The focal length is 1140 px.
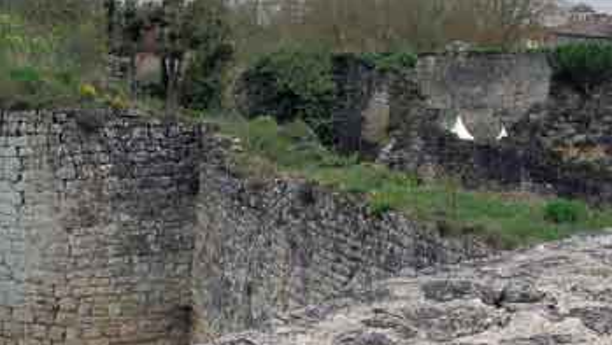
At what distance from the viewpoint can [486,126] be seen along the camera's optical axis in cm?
1667

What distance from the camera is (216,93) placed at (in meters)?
12.5

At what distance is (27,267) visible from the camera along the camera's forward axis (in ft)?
30.2

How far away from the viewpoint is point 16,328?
9358 mm

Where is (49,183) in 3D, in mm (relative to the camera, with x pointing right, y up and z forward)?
(-2066, -84, 9087)

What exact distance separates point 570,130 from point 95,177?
7.98 m

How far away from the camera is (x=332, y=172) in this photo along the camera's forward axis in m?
8.37

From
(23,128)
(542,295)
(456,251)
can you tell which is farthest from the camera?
(23,128)

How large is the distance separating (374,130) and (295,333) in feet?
40.2

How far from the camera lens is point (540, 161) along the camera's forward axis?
578 inches

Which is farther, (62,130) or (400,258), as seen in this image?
(62,130)

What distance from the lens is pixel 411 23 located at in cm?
2553

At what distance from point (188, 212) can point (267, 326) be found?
5947 mm

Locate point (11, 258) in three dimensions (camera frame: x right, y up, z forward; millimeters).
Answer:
(-2420, -706, 9218)

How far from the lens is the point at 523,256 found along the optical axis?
15.5 ft

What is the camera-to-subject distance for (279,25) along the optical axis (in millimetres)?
24444

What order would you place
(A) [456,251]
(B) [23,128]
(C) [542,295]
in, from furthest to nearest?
(B) [23,128]
(A) [456,251]
(C) [542,295]

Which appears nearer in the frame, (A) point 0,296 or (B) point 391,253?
(B) point 391,253

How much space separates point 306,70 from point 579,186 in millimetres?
3894

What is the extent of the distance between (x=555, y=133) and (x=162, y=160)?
743 cm

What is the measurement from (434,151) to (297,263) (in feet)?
21.4

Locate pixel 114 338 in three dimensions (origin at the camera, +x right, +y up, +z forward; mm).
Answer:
(-1604, -1400, 9464)

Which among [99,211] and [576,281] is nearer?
[576,281]
